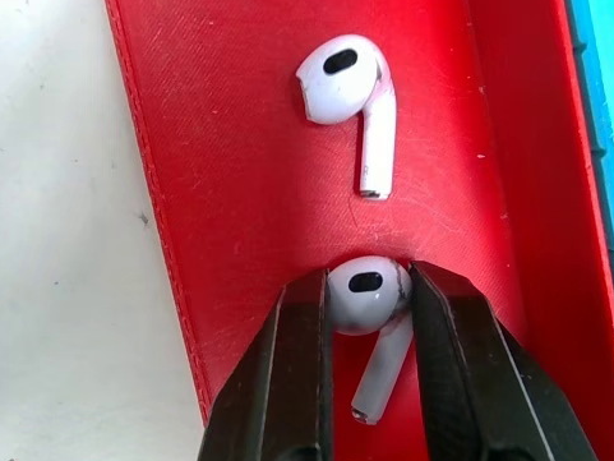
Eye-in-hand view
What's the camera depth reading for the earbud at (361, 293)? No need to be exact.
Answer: ~10 cm
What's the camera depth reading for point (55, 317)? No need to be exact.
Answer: ~11 cm
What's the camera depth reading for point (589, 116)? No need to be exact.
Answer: ~9 cm
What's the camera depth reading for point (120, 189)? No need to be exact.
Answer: ~11 cm
